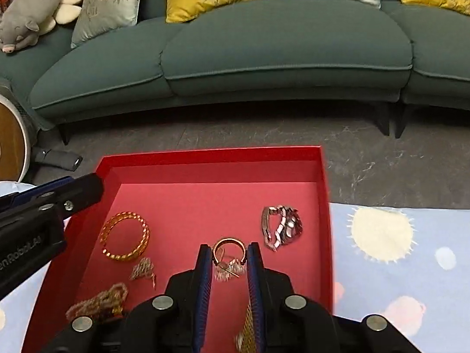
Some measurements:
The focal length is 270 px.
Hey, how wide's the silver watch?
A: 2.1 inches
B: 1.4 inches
B
